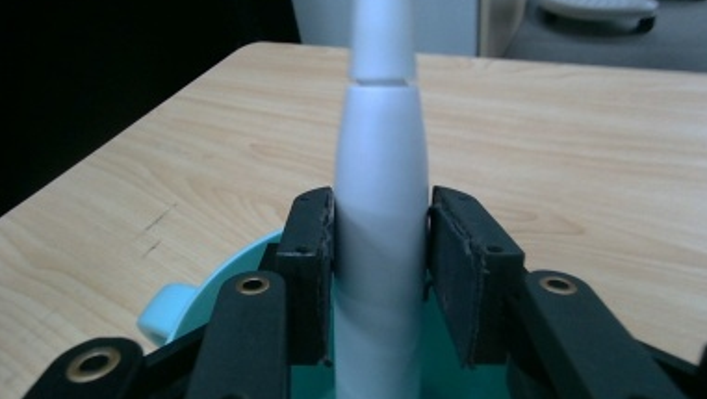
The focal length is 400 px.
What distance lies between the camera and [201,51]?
1156mm

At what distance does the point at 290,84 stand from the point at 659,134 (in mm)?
313

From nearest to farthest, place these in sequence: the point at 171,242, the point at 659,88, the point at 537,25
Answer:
the point at 171,242 → the point at 659,88 → the point at 537,25

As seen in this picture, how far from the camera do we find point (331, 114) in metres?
0.36

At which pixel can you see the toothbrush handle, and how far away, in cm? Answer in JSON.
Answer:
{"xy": [381, 214], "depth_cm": 9.0}

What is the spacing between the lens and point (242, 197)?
0.30 m

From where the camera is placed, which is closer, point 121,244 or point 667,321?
point 667,321

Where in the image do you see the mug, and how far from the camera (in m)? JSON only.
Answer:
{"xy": [186, 310], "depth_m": 0.111}

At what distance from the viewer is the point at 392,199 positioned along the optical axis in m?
0.09

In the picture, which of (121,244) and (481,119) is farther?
(481,119)

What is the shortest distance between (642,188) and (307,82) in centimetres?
29.9

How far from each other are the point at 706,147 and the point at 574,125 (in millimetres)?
75

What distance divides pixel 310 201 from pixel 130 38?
3.651 feet

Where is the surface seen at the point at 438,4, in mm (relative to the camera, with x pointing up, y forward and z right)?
(623, 1280, 273)

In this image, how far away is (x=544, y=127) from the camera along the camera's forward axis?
29.5 cm

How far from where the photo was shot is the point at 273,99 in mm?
396

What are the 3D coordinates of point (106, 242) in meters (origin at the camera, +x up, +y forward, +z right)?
(-0.031, 0.289, -0.179)

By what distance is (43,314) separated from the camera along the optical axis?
25.2 cm

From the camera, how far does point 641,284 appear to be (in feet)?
0.65
